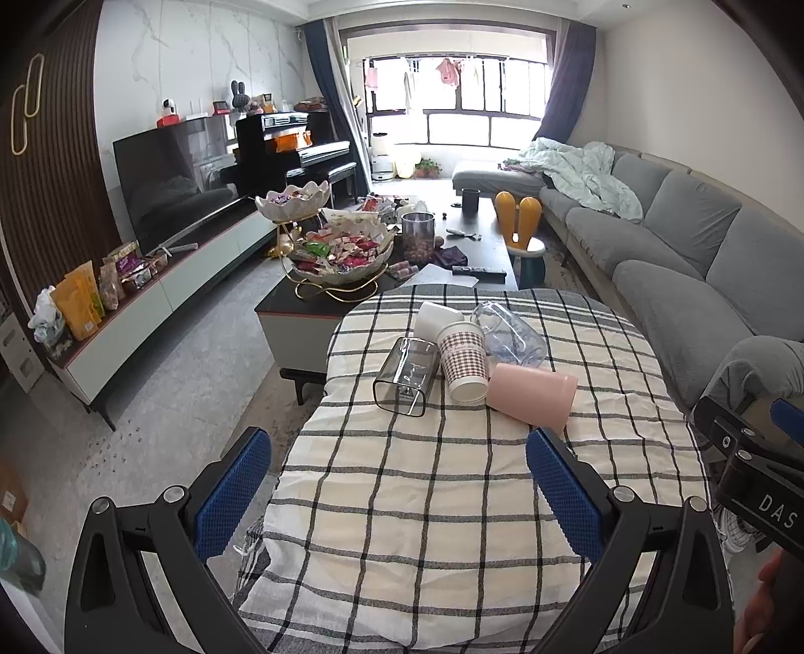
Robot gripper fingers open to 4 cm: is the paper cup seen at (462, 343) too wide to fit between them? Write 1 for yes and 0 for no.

1

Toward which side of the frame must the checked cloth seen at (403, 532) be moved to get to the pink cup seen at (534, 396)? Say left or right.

right

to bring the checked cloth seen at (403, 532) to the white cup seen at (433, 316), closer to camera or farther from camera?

farther

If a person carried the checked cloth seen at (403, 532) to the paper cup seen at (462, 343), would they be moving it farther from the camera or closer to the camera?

farther

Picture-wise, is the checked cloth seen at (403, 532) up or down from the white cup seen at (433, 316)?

down

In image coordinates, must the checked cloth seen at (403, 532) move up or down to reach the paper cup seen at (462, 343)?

up

